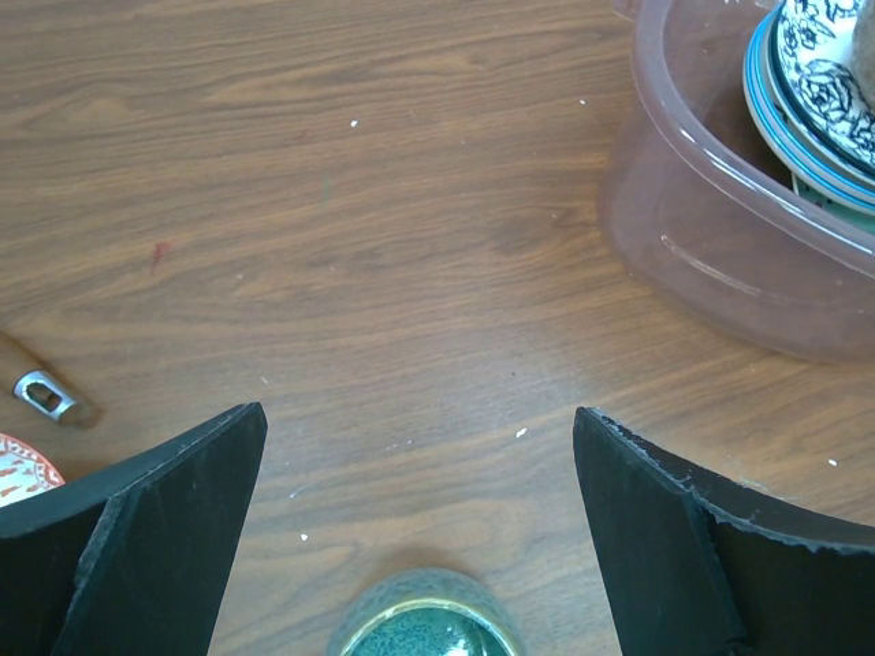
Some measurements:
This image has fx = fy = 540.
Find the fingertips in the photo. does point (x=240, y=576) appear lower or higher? lower
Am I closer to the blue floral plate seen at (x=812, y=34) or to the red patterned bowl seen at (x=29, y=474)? the red patterned bowl
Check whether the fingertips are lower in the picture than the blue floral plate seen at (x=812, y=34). yes
